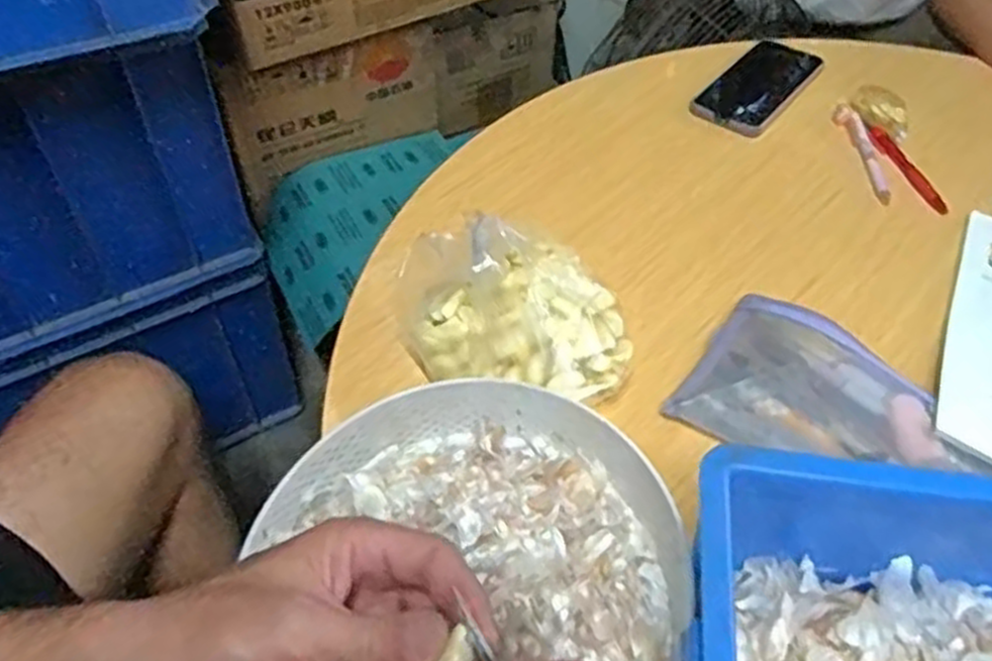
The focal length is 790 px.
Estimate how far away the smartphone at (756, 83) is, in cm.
83.6
